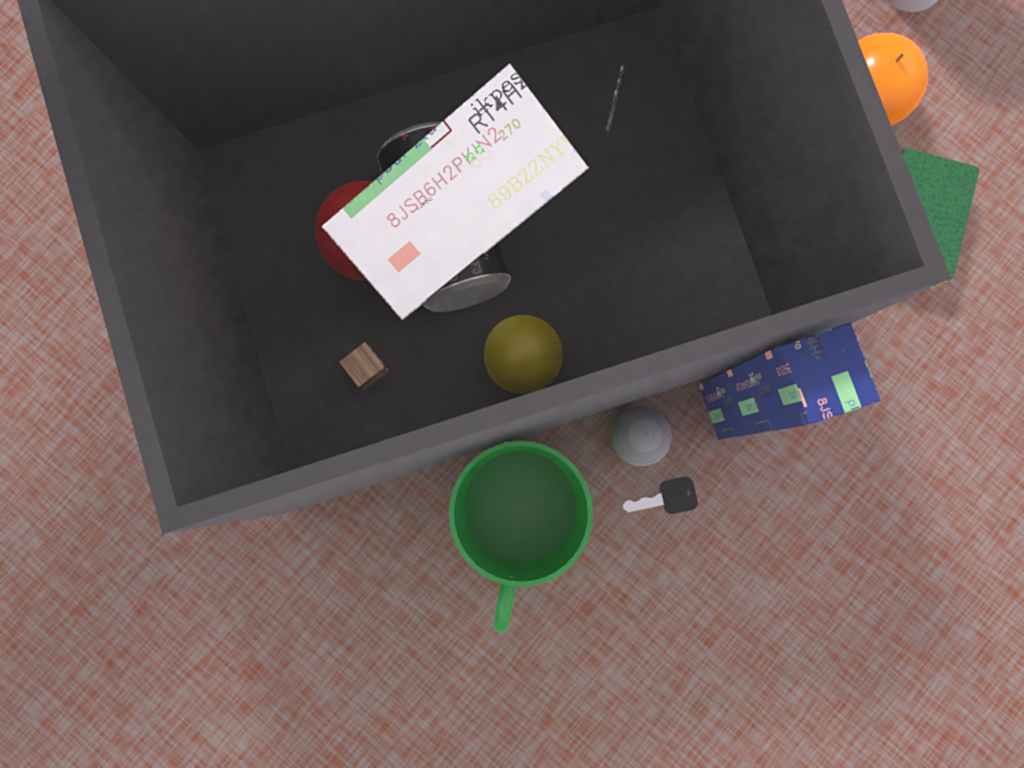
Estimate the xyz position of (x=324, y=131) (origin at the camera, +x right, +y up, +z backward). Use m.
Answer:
(-0.146, 0.197, -0.633)

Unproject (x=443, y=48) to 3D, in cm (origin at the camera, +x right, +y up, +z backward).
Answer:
(-5.1, 24.9, -60.2)

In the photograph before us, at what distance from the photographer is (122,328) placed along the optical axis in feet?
1.300

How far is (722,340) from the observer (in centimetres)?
39.4

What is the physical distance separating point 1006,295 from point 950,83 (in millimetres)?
173

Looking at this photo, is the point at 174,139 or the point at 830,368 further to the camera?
the point at 174,139

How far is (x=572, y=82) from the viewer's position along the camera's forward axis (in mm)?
636

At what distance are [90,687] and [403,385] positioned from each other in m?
0.315

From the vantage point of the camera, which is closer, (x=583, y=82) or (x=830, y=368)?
(x=830, y=368)

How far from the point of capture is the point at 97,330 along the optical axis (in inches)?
24.40

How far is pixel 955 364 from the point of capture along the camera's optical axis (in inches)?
24.14

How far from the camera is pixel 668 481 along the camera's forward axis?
602 mm

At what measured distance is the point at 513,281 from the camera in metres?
0.619

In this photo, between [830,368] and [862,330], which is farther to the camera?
[862,330]

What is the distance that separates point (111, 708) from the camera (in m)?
0.589

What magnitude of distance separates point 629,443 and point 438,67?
0.323 meters

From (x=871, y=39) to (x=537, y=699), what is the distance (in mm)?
535
